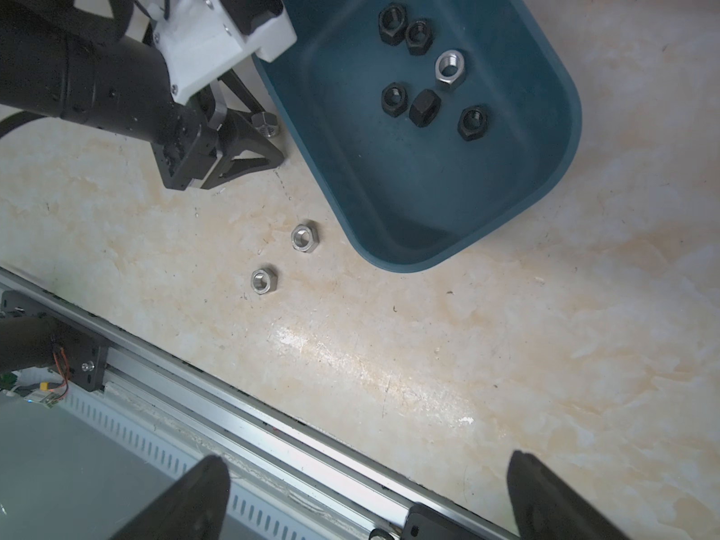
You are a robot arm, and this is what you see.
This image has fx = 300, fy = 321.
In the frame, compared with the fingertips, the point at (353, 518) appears lower.
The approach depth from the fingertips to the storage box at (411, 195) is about 21 centimeters.
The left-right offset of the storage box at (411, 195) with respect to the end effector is 3 centimeters to the right.
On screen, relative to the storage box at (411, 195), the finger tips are lower.
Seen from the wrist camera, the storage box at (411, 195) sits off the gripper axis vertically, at 4 centimeters up.
